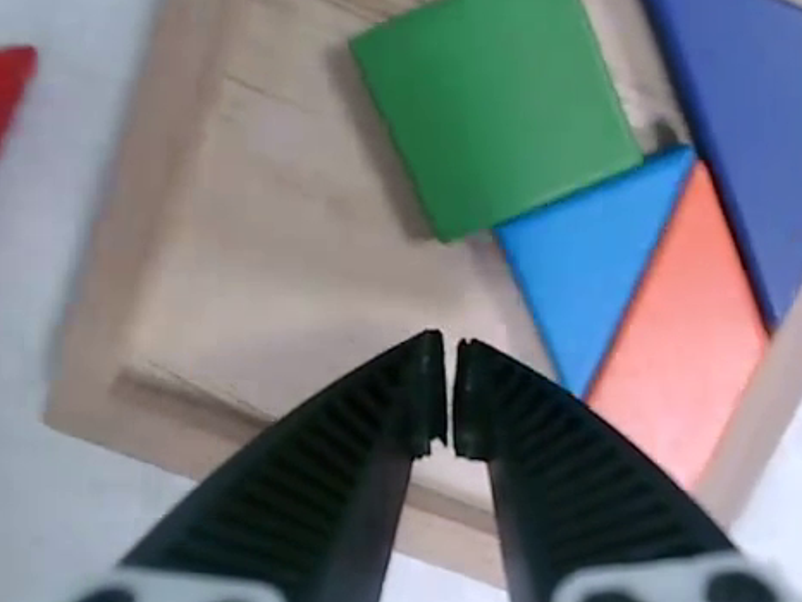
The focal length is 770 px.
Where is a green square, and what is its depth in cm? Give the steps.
Location: (489, 83)
Edges: (397, 144), (600, 53)
Apparent size = sqrt((600 - 397)**2 + (144 - 53)**2) = 222 px
True size ~ 3.4 cm
Distance from the camera = focal length * true size / apparent size = 770 * 3.4 / 222 = 11.8 cm
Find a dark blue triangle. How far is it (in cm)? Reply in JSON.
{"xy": [787, 95], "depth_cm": 11.9}
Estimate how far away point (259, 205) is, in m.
0.130
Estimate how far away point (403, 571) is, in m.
0.147
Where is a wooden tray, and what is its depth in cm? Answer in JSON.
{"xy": [264, 255], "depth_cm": 13.2}
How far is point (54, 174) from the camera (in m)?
0.132
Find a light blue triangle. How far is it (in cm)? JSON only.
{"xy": [580, 250], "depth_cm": 12.4}
